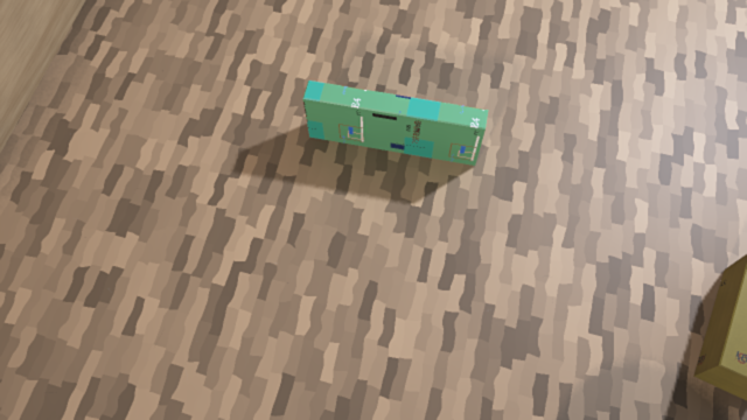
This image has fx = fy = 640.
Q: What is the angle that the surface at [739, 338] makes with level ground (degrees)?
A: 0
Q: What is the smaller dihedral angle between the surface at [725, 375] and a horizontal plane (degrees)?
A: 89
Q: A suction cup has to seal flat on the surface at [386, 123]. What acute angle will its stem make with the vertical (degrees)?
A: 90
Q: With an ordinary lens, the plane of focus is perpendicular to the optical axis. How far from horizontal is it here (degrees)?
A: 25
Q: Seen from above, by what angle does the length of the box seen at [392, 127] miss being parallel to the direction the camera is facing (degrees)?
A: 78
